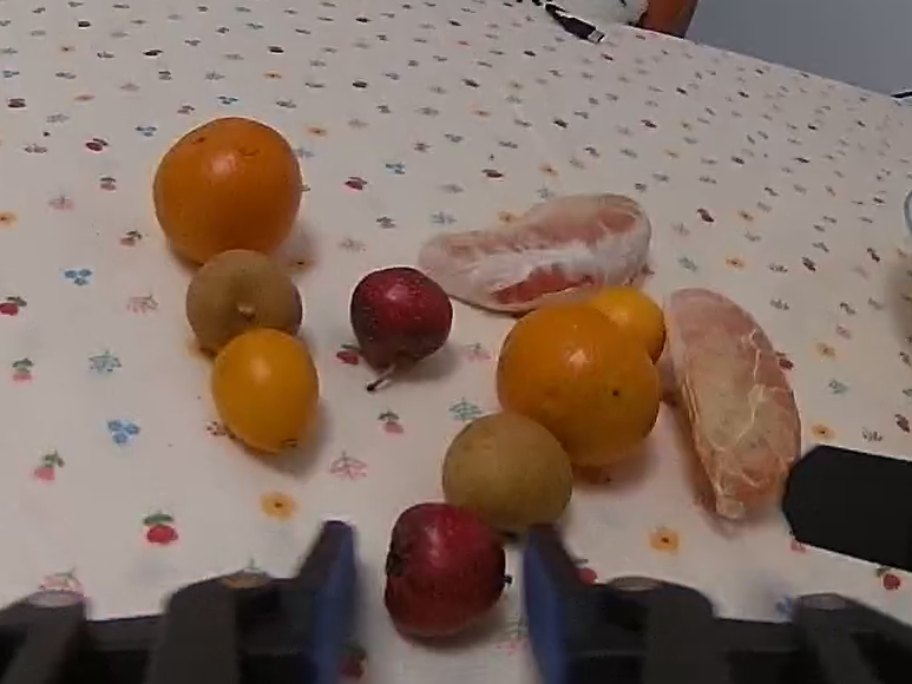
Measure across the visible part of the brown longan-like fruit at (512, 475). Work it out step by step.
Physical size ≈ 2.8 cm
Opposite edges: (452, 439), (565, 507)
Apparent size = √((565 − 452)² + (507 − 439)²) = 132 px
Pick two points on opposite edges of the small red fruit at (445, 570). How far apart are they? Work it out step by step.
Physical size ≈ 2.7 cm
Opposite edges: (445, 502), (445, 643)
Apparent size = 643 − 502 = 141 px
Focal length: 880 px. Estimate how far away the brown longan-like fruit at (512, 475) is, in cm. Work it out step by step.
Distance = focal length × physical size ÷ apparent size = 880 × 2.8 ÷ 132 = 18.7 cm
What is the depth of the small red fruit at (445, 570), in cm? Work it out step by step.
Distance = focal length × physical size ÷ apparent size = 880 × 2.7 ÷ 141 = 16.9 cm
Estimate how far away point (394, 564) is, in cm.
15.8
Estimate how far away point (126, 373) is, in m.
0.20
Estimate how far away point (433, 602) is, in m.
0.15
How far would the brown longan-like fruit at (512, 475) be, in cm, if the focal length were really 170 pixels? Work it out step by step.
Distance = focal length × physical size ÷ apparent size = 170 × 2.8 ÷ 132 = 3.6 cm
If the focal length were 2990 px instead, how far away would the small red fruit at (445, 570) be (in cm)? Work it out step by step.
Distance = focal length × physical size ÷ apparent size = 2990 × 2.7 ÷ 141 = 57.3 cm
